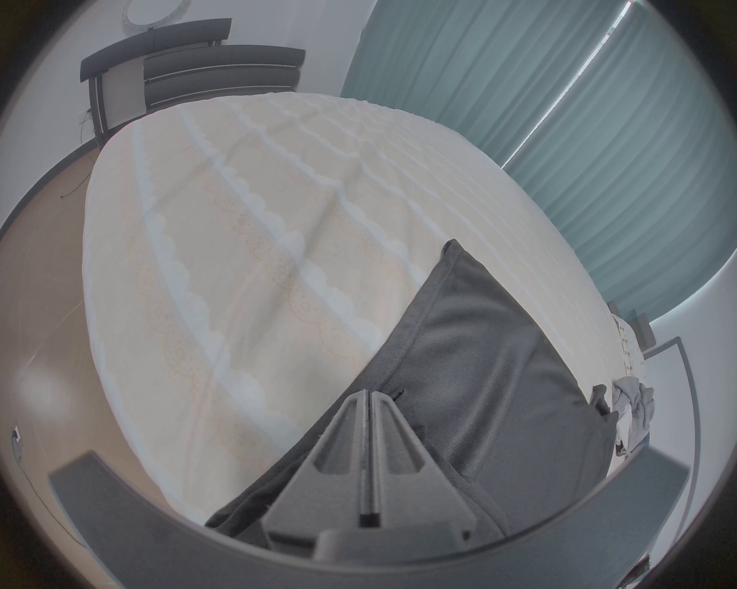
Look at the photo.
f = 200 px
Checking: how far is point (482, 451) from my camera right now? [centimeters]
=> About 10.7 centimeters from the camera.
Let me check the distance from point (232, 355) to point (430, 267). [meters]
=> Straight line: 0.169 meters.
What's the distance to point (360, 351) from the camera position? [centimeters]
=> It's roughly 12.1 centimeters from the lens.
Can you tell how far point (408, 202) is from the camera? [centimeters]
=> It's roughly 22.3 centimeters from the lens.
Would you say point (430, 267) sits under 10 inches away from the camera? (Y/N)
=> Y.
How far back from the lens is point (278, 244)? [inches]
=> Maybe 5.1 inches.
